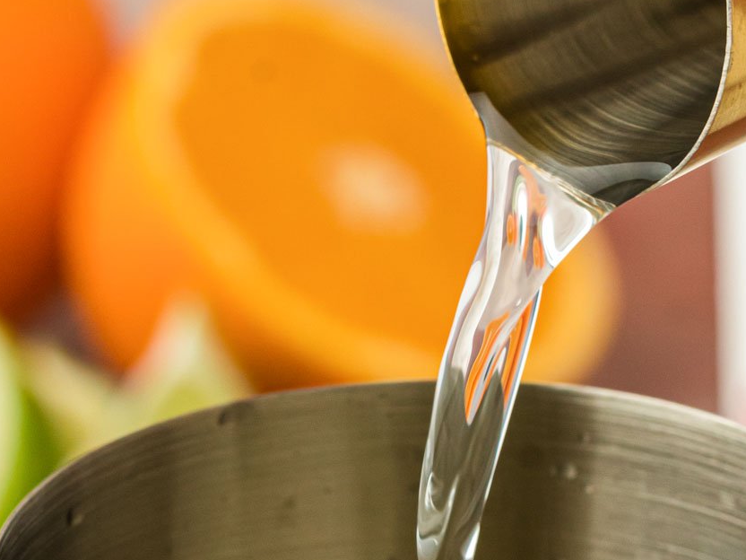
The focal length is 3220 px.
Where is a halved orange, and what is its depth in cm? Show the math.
Location: (297, 192)
Edges: (99, 104), (611, 328)
Apparent span = sqrt((611 - 99)**2 + (328 - 104)**2) = 559 px
Real span ~ 8.0 cm
Depth = focal length * real span / apparent span = 3220 * 8.0 / 559 = 46.1 cm
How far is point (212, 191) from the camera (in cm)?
44.8
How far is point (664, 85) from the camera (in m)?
0.29
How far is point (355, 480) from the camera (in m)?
0.29
